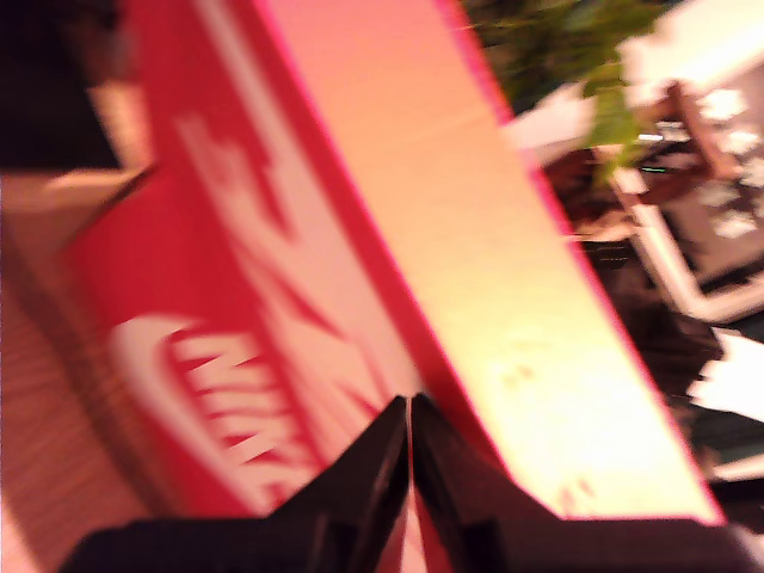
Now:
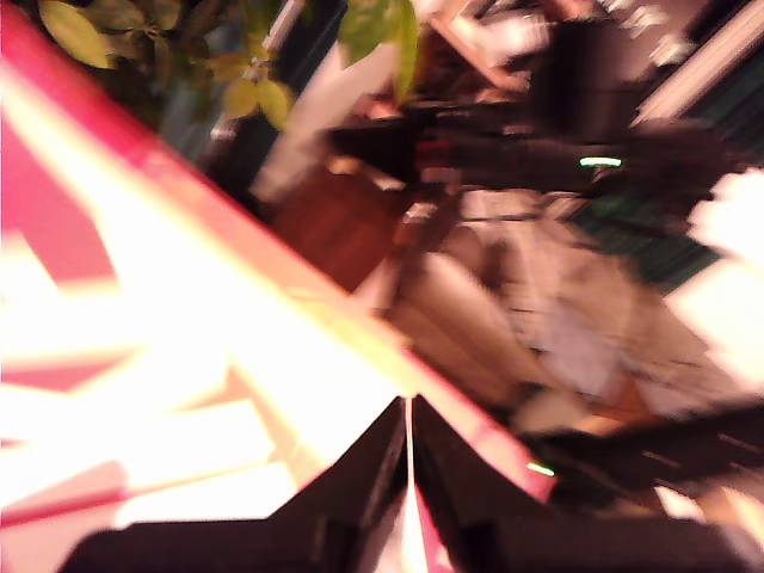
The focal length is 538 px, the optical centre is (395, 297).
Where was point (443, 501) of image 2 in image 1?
on the gripper
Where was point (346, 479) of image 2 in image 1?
on the gripper
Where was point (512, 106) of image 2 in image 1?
moved
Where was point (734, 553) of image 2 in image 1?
on the gripper
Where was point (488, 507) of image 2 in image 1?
on the gripper
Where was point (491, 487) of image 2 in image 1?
on the gripper
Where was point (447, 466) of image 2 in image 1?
on the gripper
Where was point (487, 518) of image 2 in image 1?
on the gripper
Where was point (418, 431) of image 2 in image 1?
on the gripper
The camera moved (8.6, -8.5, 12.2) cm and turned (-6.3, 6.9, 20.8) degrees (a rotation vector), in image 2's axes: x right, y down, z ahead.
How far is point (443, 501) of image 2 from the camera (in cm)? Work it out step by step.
Same point in image 1: it moves with the camera, so can't triangulate
Estimated depth ~ 8.5 cm
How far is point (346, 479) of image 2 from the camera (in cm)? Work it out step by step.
Same point in image 1: it moves with the camera, so can't triangulate
Estimated depth ~ 9.0 cm
